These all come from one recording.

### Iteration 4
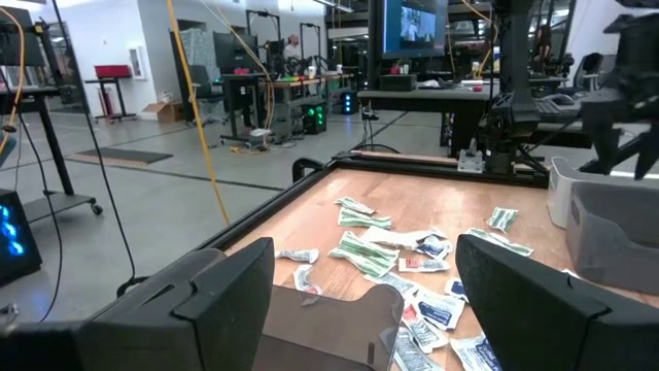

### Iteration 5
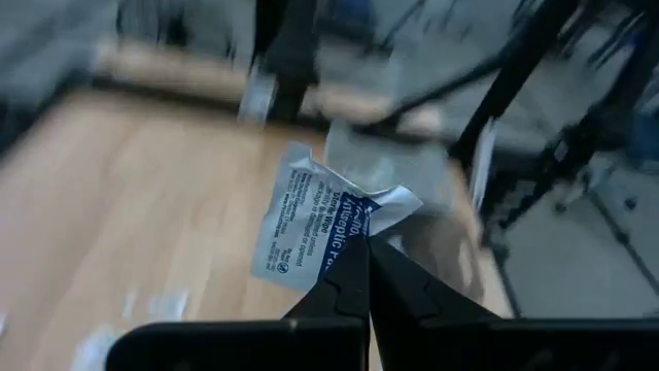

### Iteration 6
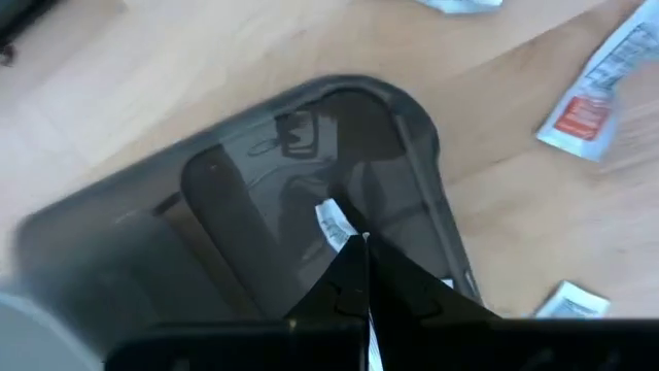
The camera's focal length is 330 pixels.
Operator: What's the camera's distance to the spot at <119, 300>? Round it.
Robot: Roughly 0.2 m.
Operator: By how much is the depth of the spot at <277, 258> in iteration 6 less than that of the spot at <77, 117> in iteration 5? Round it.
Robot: 0.3 m.
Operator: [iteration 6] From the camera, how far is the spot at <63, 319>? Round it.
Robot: Roughly 0.2 m.
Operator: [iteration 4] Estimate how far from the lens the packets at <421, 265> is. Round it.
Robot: Roughly 0.4 m.
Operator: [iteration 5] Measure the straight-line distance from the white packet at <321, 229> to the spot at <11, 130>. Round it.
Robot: Roughly 0.6 m.
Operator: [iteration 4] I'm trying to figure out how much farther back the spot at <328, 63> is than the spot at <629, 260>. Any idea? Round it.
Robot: Roughly 4.4 m.
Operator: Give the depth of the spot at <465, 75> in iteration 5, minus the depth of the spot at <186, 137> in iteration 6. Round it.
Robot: 0.4 m.
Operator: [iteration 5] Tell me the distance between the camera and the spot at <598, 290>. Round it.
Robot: Roughly 1.7 m.
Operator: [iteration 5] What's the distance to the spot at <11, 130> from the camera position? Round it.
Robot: Roughly 0.5 m.
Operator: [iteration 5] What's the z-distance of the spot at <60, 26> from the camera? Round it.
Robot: Roughly 2.1 m.
